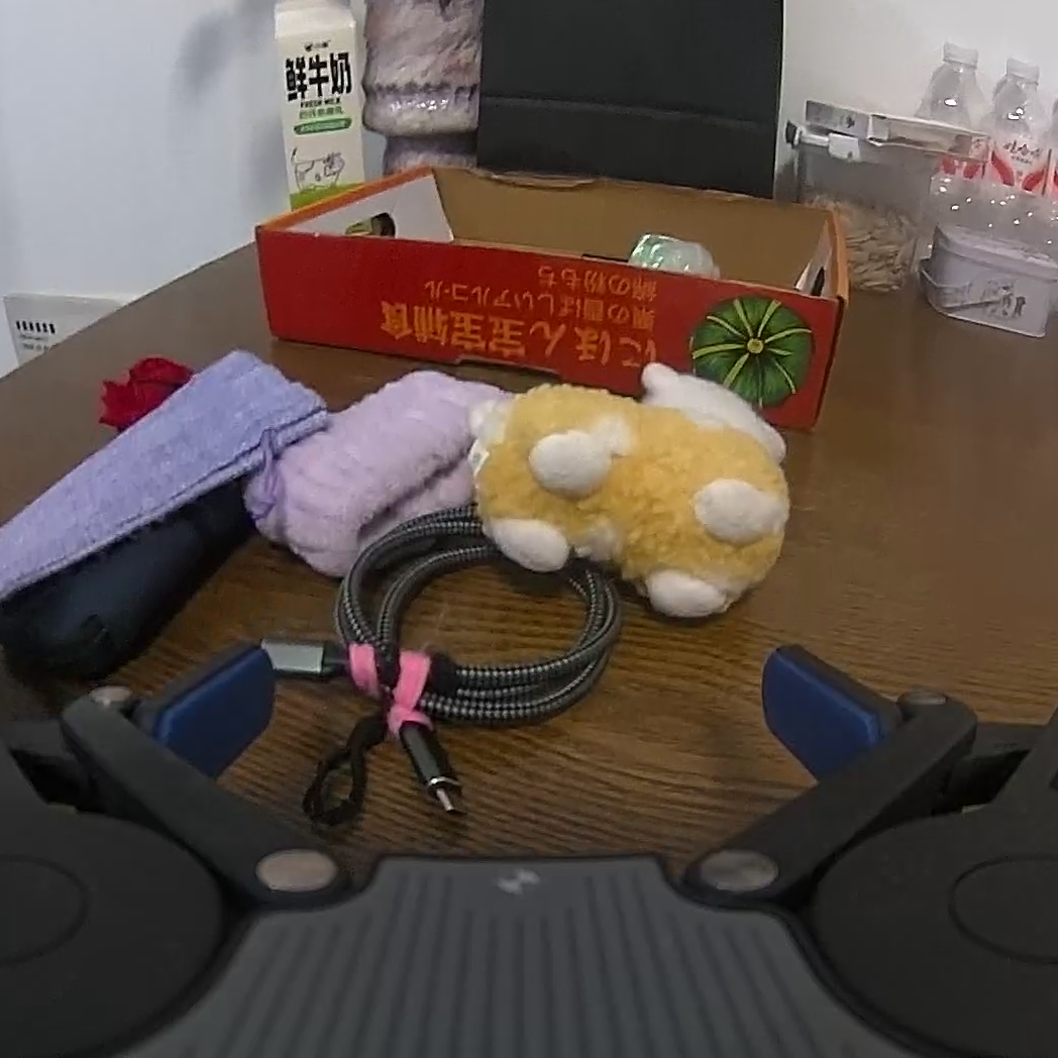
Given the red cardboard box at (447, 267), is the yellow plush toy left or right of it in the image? Right
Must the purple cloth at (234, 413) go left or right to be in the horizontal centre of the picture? Right
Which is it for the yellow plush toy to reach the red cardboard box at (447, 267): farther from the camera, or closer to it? Farther
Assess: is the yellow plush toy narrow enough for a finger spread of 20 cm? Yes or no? Yes
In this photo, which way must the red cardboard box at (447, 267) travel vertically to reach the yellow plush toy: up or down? Down
